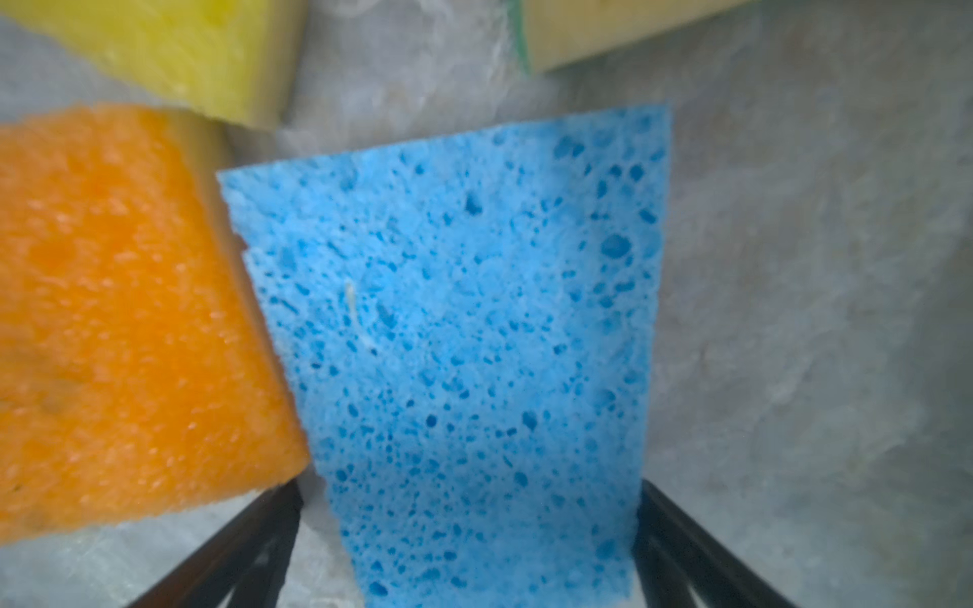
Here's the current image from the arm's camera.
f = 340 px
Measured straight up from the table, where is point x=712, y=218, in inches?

0.0 inches.

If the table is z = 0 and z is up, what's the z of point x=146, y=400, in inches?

0.8 inches.

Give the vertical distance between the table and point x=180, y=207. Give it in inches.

0.7 inches.

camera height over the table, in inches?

2.9 inches.

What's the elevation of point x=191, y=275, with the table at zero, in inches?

0.8 inches.

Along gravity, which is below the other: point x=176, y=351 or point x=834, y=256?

Point x=834, y=256.

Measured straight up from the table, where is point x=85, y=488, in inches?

0.8 inches.

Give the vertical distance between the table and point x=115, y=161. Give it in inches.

0.8 inches.

